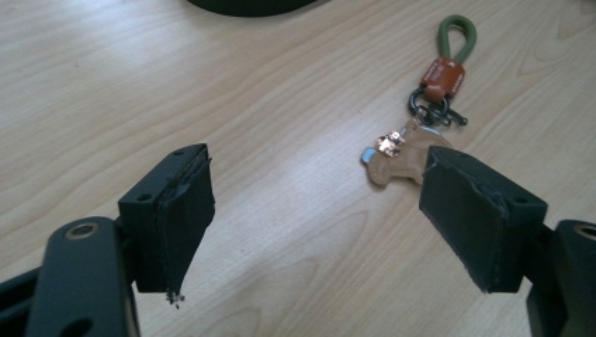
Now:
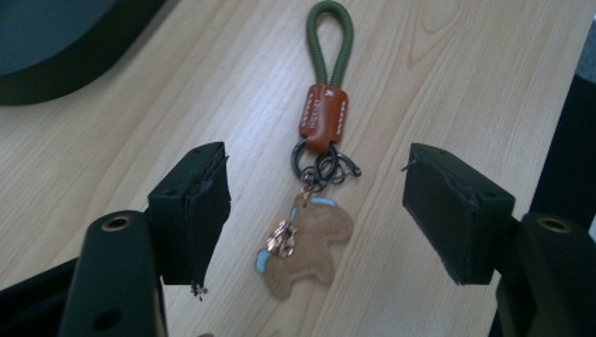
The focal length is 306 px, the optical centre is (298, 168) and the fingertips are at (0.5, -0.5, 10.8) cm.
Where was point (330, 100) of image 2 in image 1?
[451, 69]
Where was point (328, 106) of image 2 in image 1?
[448, 72]
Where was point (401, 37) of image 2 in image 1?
[514, 56]
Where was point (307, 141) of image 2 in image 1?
[425, 89]
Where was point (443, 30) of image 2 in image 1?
[552, 61]
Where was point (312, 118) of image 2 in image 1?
[435, 75]
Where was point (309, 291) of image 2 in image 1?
[403, 192]
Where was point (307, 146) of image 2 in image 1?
[424, 94]
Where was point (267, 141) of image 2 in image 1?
[391, 84]
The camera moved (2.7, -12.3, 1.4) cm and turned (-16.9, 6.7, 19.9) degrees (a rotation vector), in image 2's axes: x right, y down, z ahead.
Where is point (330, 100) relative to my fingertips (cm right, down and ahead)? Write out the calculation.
Match in image 1: (451, 69)
Lens distortion: small
Corrected for the turn = (451, 69) rotated by (16.9, -6.7, -19.9) degrees = (368, -85)
Disparity in y = -85 - 100 = -185 px
Pixels from centre = -85 - 168 = -253 px
Depth = (focal length × move down - pixels from centre × move ahead) / disparity = (306 × (-12.3) - (-253) × 1.4) / (-185) = (-3763.8 - (-354.2)) / (-185) = -3409.6 / (-185) = 18.4 cm
Right of the camera = (x - centre x) × depth / focal length = (330 - 298) × 18.4 / 306 = 1.9 cm
Down from the camera = (y - centre y) × depth / focal length = (100 - 168) × 18.4 / 306 = -4.1 cm
Offset = (right, down, depth) - fingertips = (1.9, -4.1, 18.4) - (0.5, -0.5, 10.8) = (1.4, -3.6, 7.6) cm
Between the fingers? no
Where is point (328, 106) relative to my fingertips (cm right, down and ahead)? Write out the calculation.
Match in image 1: (448, 72)
Lens distortion: small
Corrected for the turn = (448, 72) rotated by (16.9, -6.7, -19.9) degrees = (365, -80)
Disparity in y = -80 - 106 = -186 px
Pixels from centre = -80 - 168 = -248 px
Depth = (focal length × move down - pixels from centre × move ahead) / disparity = (306 × (-12.3) - (-248) × 1.4) / (-186) = (-3763.8 - (-347.2)) / (-186) = -3416.6 / (-186) = 18.4 cm
Right of the camera = (x - centre x) × depth / focal length = (328 - 298) × 18.4 / 306 = 1.8 cm
Down from the camera = (y - centre y) × depth / focal length = (106 - 168) × 18.4 / 306 = -3.7 cm
Offset = (right, down, depth) - fingertips = (1.8, -3.7, 18.4) - (0.5, -0.5, 10.8) = (1.3, -3.2, 7.6) cm
Between the fingers? no
